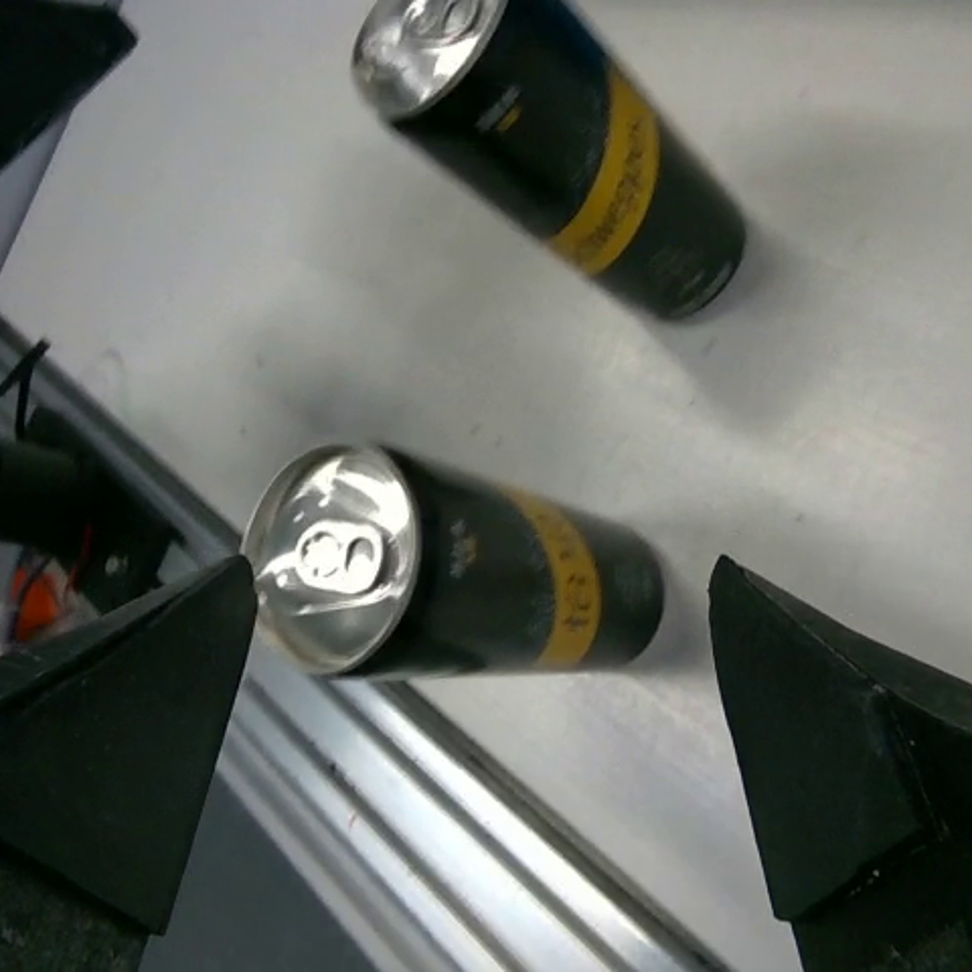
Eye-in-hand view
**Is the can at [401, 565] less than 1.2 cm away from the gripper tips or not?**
no

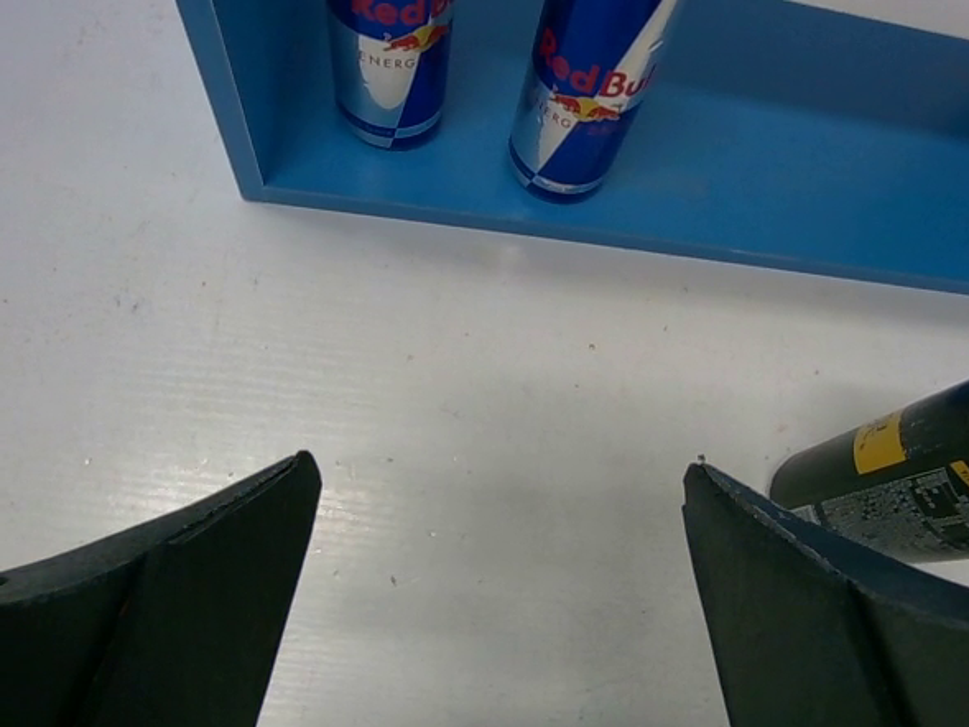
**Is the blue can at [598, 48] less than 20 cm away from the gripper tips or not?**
yes

